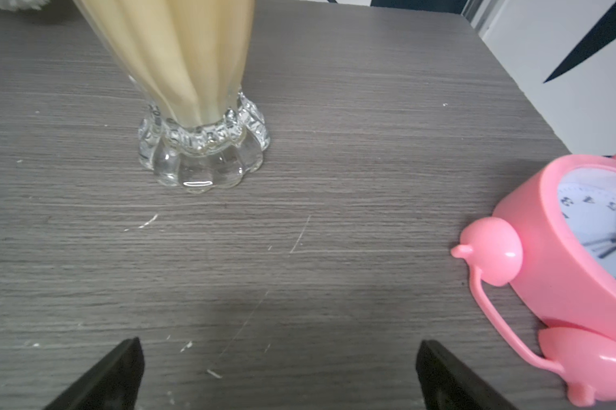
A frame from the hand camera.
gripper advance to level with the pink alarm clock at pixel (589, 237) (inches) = 2.5
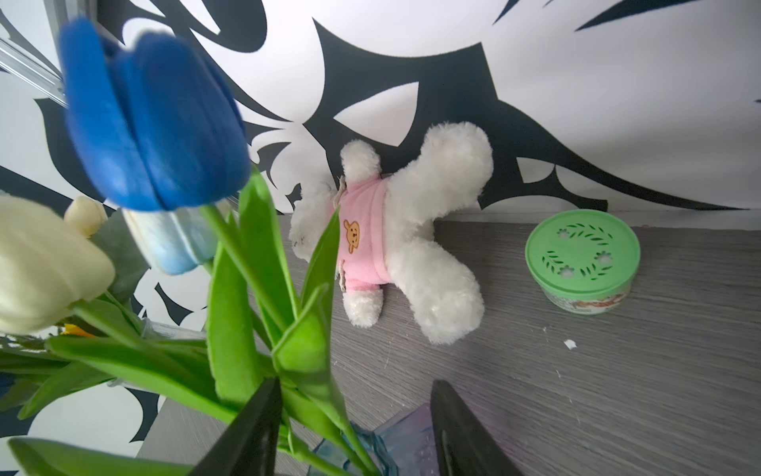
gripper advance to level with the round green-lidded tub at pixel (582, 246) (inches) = 4.6
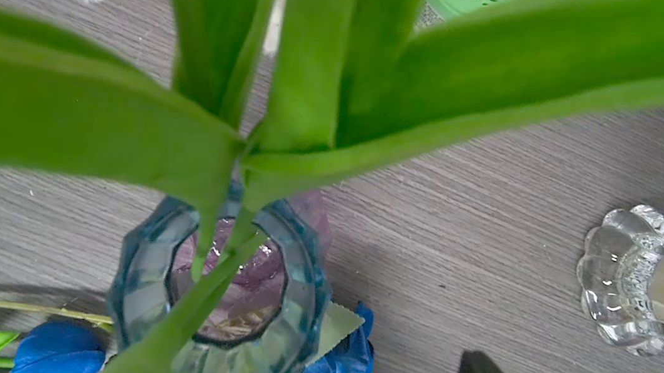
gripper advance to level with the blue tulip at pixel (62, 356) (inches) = 3.4
